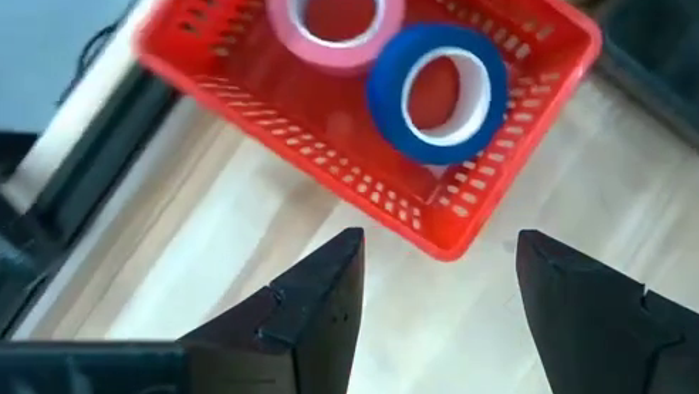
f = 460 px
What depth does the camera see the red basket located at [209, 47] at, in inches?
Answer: about 8.3 inches
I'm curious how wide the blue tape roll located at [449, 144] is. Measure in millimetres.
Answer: about 63 millimetres
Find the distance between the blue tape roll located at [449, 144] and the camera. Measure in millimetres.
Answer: about 208 millimetres
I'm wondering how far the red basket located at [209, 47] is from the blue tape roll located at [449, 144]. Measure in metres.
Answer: about 0.119 metres
